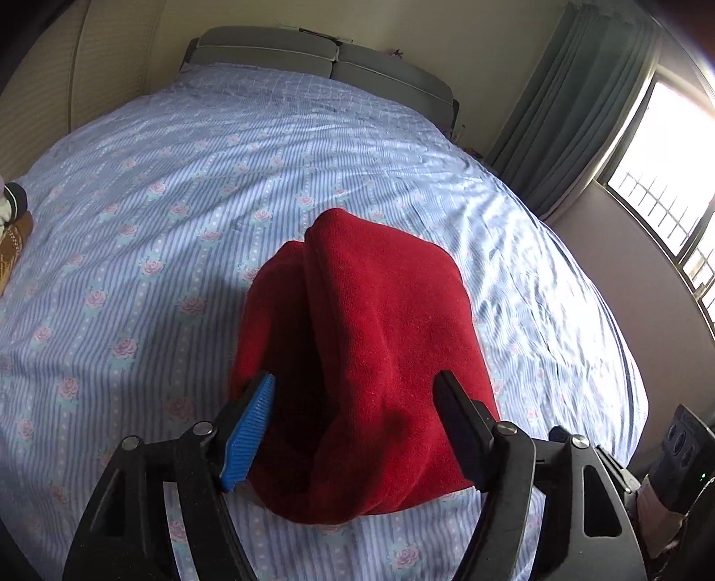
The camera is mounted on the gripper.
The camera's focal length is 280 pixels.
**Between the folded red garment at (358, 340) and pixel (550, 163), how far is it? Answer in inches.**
85.0 in

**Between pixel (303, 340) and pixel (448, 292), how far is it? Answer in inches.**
4.3 in

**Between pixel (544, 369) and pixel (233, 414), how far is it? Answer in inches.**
15.7 in

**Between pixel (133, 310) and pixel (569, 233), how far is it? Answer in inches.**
82.2 in

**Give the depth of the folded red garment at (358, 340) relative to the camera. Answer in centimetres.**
11.7 cm

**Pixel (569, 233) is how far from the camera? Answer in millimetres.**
1378 mm

